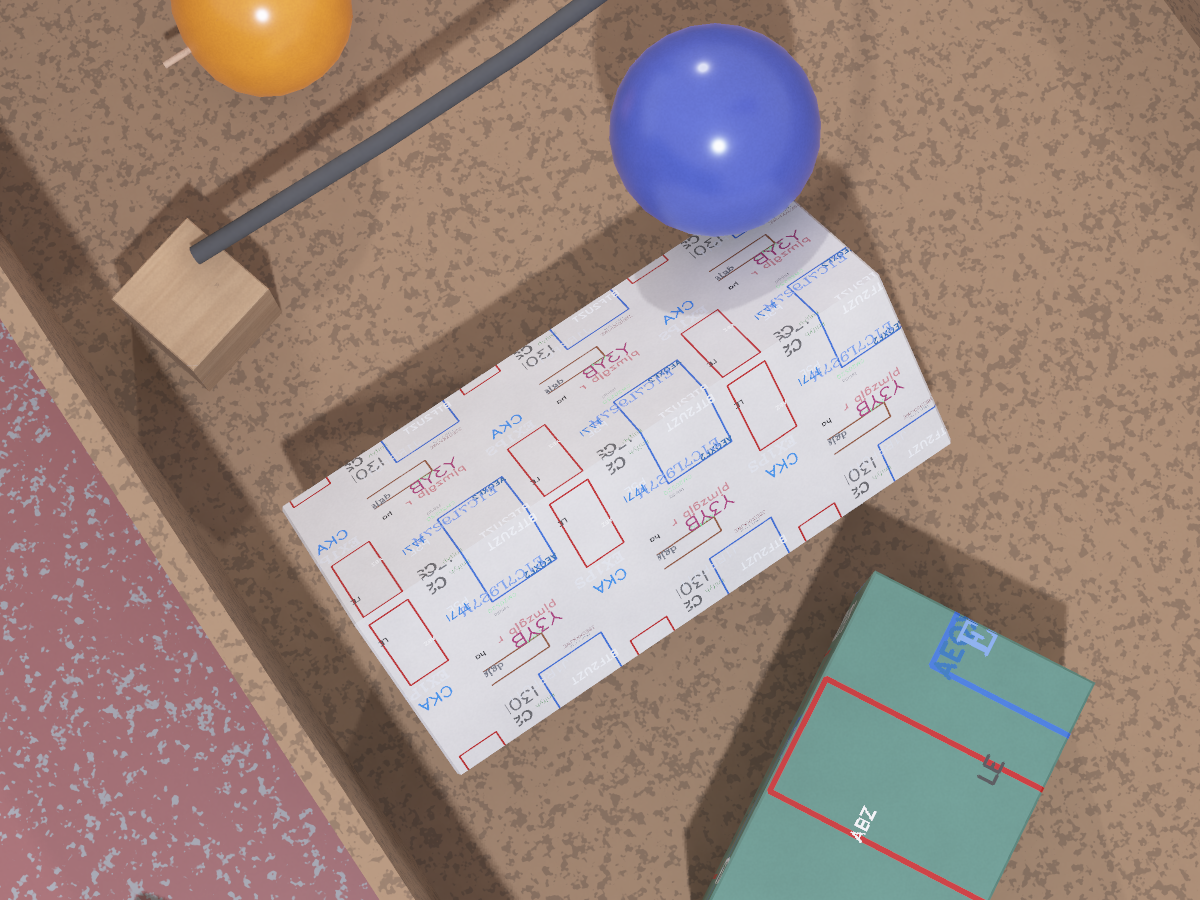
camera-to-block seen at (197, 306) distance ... 34 in
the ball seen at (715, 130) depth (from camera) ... 31 in
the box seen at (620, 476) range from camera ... 31 in
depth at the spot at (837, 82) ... 36 in
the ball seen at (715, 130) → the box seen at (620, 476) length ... 4 in
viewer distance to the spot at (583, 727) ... 34 in
